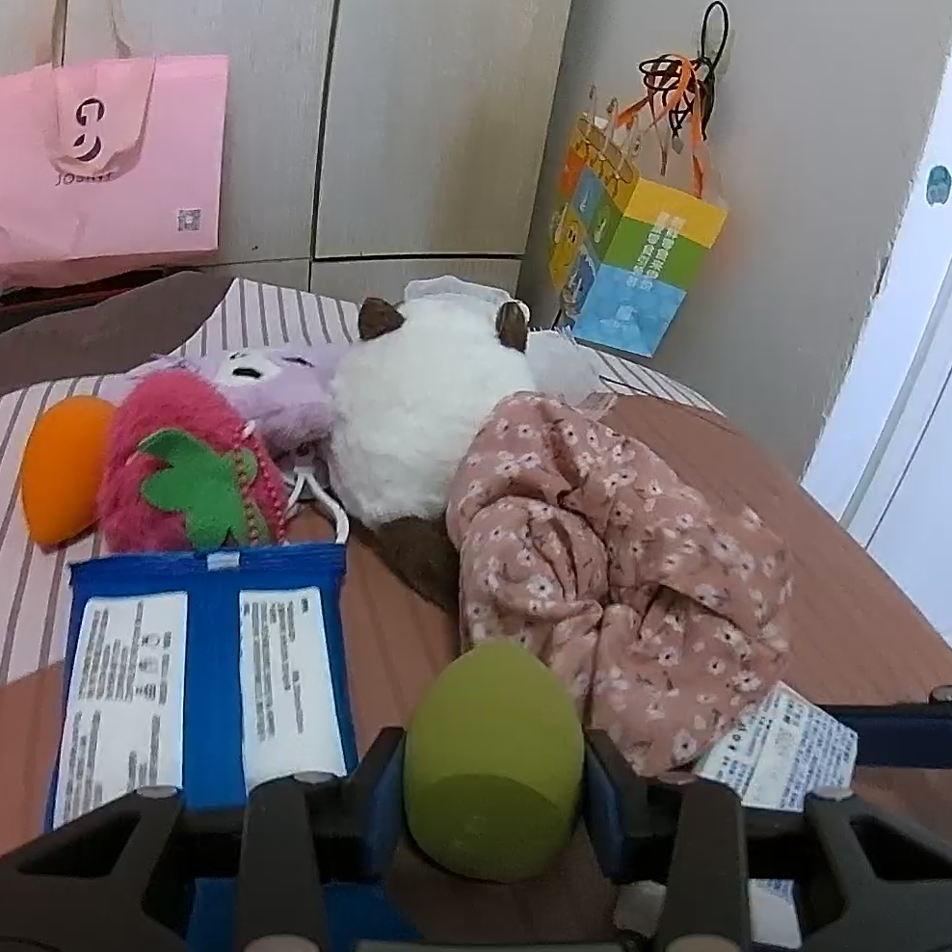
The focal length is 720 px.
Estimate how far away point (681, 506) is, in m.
0.185
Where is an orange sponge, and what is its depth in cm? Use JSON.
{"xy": [66, 476], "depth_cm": 19.8}
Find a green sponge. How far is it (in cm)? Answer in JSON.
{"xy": [495, 755], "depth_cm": 13.1}
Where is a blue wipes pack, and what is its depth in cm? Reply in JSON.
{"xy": [206, 659], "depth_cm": 16.8}
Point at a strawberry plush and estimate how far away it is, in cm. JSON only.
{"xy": [187, 481], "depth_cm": 19.2}
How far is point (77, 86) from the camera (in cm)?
57.4
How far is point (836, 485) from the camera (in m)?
0.656
